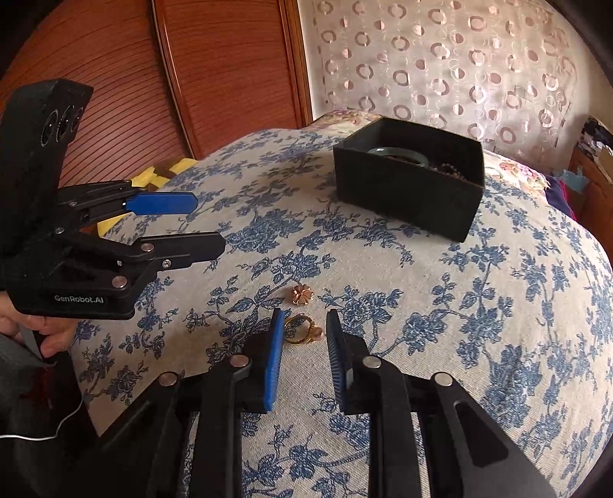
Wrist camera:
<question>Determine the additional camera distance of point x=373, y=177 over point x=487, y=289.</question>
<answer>4.6 centimeters</answer>
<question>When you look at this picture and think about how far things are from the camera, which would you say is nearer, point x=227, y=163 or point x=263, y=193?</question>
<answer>point x=263, y=193</answer>
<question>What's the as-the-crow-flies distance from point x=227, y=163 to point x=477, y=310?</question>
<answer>36.6 centimeters</answer>
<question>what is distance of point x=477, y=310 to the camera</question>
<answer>12.9 centimeters</answer>
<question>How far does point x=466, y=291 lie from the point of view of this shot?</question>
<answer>14.0 centimeters</answer>
